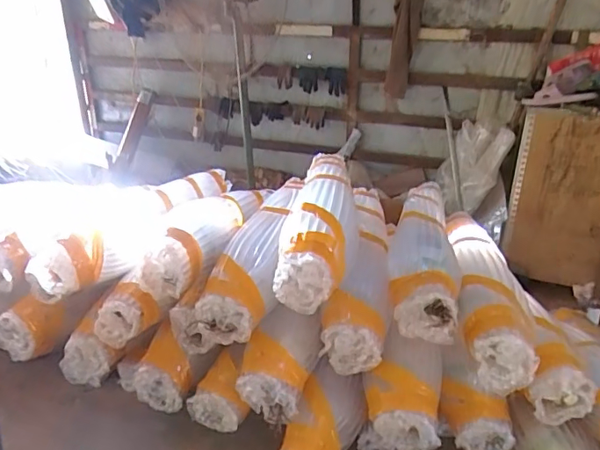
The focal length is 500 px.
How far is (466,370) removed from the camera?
3.817 ft

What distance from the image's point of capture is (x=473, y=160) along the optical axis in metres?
1.914

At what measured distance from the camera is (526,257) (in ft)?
6.225

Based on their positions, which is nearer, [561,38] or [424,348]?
[424,348]

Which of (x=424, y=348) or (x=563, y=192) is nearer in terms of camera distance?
(x=424, y=348)

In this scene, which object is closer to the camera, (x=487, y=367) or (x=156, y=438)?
(x=487, y=367)

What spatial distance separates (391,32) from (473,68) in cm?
36.2

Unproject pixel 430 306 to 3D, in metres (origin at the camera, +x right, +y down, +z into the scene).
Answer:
(0.275, 0.172, 1.055)

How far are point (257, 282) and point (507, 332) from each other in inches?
22.17

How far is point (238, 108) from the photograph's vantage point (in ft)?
7.364

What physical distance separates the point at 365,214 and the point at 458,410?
2.111 ft

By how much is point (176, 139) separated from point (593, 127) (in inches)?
68.50

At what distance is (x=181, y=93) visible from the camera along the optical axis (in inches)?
87.18

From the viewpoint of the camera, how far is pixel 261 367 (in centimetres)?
118.4

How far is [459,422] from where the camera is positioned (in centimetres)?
111.9

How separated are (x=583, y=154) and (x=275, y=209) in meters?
1.054

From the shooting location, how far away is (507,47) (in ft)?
6.101

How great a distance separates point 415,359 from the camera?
4.043ft

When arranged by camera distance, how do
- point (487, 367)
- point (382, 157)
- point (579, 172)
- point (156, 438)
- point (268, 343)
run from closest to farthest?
point (487, 367), point (268, 343), point (156, 438), point (579, 172), point (382, 157)

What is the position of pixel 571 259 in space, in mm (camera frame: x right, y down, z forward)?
(983, 126, 1804)

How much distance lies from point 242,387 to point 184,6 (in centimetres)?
139.9

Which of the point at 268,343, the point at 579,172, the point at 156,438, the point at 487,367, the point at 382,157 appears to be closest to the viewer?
the point at 487,367

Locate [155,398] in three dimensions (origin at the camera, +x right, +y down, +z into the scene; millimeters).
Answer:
(-377, 451, 1297)
